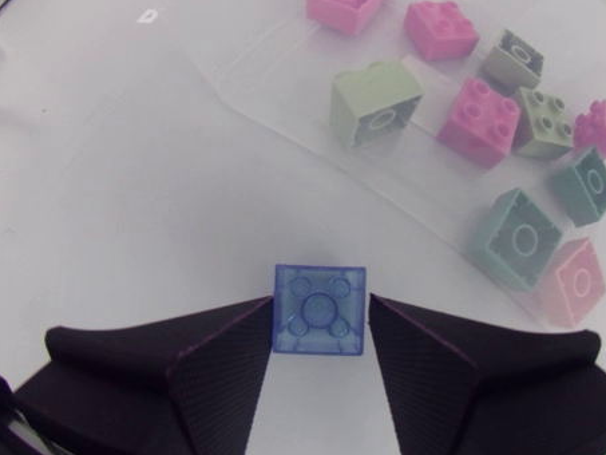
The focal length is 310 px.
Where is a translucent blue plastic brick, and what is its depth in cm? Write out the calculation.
Location: (320, 292)
Opposite edges: (275, 308), (364, 312)
Span in pixels = √((364 − 275)² + (312 − 308)²) = 89 px
Physical span ≈ 3.4 cm
Distance = focal length × physical span / span in pixels = 310 × 3.4 / 89 = 11.8 cm
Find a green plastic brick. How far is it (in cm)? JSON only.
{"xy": [376, 93], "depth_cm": 10.6}
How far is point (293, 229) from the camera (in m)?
0.129
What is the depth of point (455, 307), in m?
0.123
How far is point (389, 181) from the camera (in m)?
0.133
